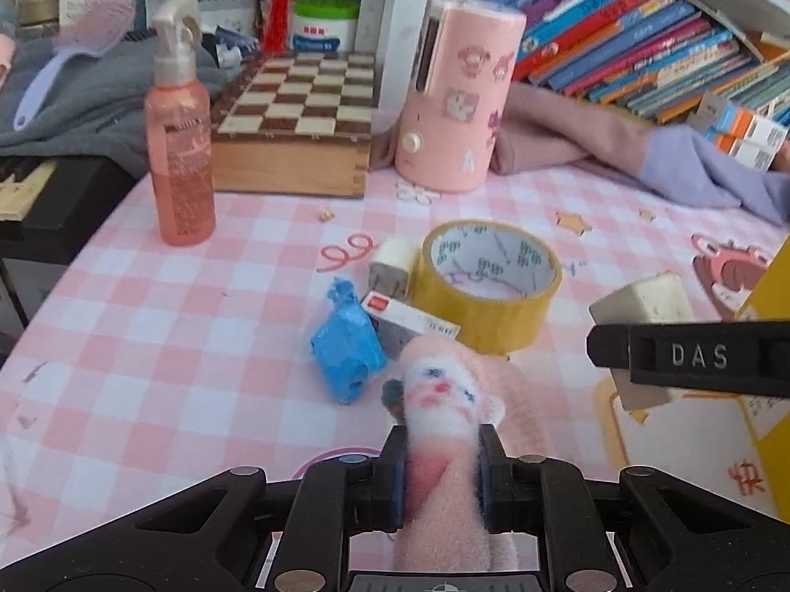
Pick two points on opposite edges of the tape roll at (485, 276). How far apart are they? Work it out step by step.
Physical size: about 8.0 cm
Opposite edges: (421, 258), (547, 310)
Apparent size = sqrt((547 - 421)^2 + (310 - 258)^2) = 136 px
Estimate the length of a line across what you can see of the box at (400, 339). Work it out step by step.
Physical size: about 3.1 cm
Opposite edges: (393, 359), (414, 308)
Apparent size = sqrt((414 - 393)^2 + (359 - 308)^2) = 55 px
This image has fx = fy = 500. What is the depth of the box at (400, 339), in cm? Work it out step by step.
Distance = focal length * physical size / apparent size = 500 * 3.1 / 55 = 28.2 cm
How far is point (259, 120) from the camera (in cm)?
36.7
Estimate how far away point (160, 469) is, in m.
0.201
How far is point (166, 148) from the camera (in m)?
0.260
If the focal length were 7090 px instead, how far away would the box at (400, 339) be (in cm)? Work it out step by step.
Distance = focal length * physical size / apparent size = 7090 * 3.1 / 55 = 399.6 cm
